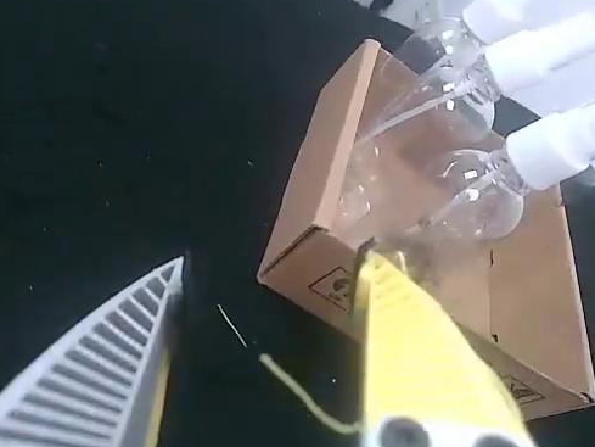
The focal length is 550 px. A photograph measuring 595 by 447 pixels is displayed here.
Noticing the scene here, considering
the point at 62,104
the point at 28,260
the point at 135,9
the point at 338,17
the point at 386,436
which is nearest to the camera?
the point at 386,436

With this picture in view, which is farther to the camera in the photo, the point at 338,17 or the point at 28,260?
the point at 338,17

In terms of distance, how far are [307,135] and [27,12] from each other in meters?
0.162

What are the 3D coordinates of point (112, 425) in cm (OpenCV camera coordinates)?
(-2.7, 2.9, 8.1)

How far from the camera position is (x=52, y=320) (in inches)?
7.71

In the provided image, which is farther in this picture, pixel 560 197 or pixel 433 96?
pixel 560 197

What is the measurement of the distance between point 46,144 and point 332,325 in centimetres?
14.9

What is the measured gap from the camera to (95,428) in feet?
0.261

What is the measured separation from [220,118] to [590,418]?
0.877 ft

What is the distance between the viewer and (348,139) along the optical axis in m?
0.261

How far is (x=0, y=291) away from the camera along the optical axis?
191 millimetres

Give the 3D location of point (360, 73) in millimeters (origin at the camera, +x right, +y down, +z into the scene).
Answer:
(35, -82, 301)

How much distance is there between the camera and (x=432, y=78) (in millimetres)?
265

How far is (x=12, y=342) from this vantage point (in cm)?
18.5

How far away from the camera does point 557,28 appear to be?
221 mm

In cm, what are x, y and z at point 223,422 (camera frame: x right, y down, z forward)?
(-2.8, 7.4, 21.1)

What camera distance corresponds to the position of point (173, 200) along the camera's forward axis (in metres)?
0.252

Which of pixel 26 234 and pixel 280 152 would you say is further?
pixel 280 152

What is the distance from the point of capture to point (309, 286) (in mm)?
237

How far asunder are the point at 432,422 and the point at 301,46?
0.332 metres

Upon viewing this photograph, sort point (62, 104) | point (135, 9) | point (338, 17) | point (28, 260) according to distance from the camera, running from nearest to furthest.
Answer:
point (28, 260) < point (62, 104) < point (135, 9) < point (338, 17)

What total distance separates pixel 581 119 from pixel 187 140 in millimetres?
173

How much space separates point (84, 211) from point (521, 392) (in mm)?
215
